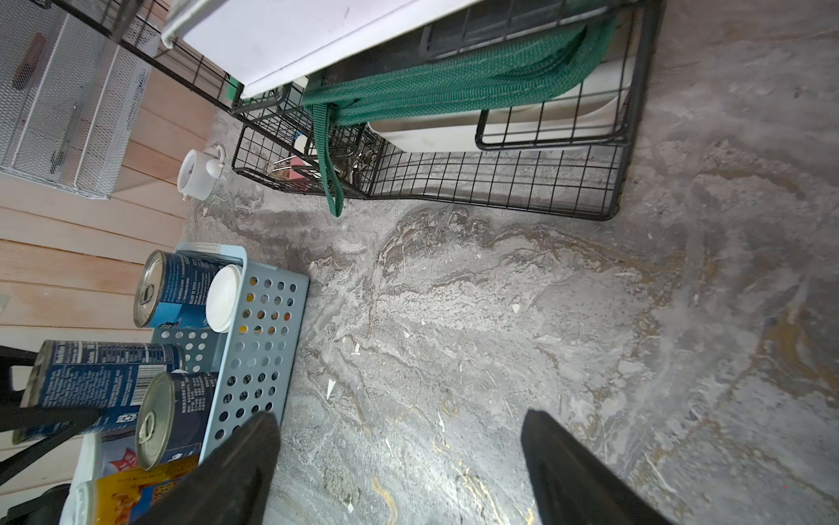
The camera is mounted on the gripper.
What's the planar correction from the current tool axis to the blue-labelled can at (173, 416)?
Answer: left: 20.1 cm and down: 14.1 cm
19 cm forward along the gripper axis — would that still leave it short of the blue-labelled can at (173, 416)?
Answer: no
